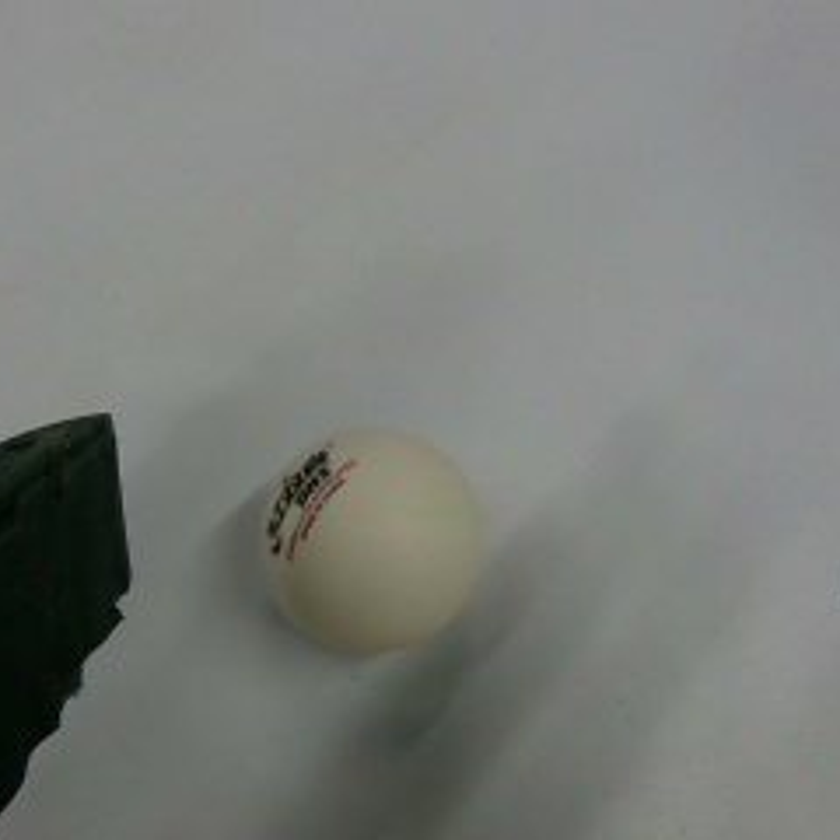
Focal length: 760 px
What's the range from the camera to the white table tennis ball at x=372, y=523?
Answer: 4.8 in.
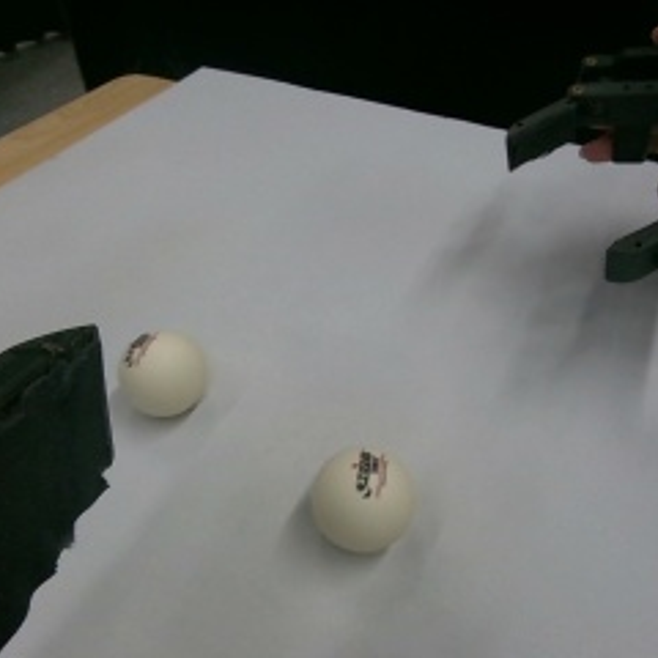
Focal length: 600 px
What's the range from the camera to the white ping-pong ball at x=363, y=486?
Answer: 8.5 in.
